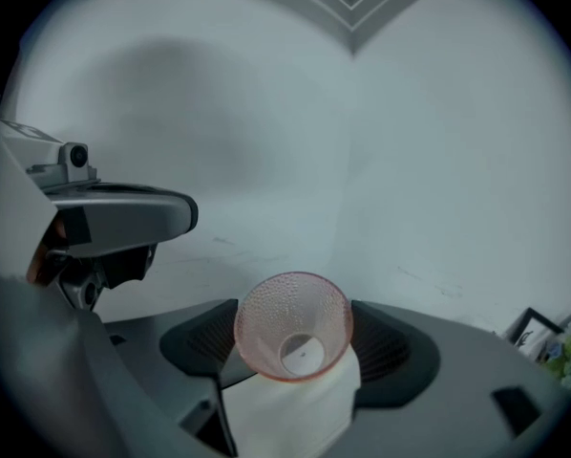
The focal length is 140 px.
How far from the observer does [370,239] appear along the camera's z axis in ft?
1.347

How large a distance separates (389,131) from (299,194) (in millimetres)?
324

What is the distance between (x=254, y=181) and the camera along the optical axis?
1.021 ft

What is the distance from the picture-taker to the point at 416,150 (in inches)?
10.35

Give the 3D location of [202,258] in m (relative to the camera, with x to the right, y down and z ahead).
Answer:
(-0.185, 0.066, 0.297)

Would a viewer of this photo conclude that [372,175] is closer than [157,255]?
No

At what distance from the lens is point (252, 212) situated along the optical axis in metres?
0.333

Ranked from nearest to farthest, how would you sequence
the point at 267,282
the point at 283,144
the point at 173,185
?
1. the point at 267,282
2. the point at 173,185
3. the point at 283,144

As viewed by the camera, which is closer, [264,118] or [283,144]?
[264,118]

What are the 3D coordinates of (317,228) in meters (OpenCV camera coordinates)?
(0.106, -0.003, 0.473)

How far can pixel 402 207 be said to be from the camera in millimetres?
322

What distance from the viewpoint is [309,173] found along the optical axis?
385 millimetres

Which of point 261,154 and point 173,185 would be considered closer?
point 173,185

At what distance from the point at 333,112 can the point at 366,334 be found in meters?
0.509

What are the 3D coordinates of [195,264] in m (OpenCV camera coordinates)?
(-0.202, 0.078, 0.290)

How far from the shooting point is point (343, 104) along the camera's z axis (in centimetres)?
35.8

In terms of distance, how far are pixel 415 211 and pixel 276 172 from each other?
370 millimetres

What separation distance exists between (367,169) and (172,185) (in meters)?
0.502

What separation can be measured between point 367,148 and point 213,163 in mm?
430

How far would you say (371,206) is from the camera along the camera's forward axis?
1.304 ft

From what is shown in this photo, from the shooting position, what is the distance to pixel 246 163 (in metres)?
0.289

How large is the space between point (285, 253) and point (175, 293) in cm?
31.0

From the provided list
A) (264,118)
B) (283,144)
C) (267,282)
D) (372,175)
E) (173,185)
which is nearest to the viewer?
(267,282)
